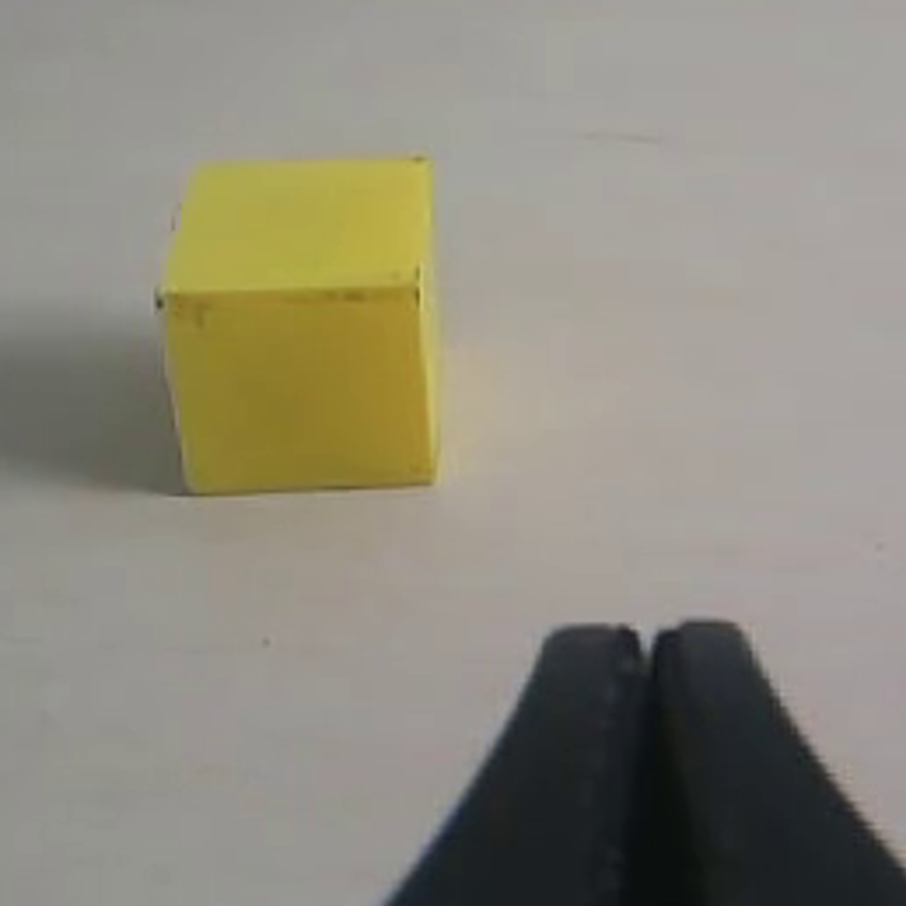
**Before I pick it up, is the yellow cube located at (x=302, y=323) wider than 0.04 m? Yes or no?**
yes

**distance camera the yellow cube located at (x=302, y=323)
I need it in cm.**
37.3 cm

